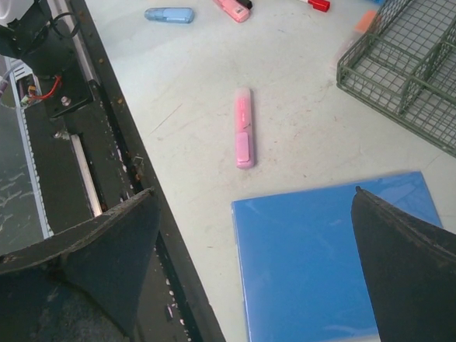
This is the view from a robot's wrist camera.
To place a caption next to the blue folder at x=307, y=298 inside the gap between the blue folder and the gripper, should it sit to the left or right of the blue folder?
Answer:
left
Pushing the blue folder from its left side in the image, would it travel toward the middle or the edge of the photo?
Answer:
the edge
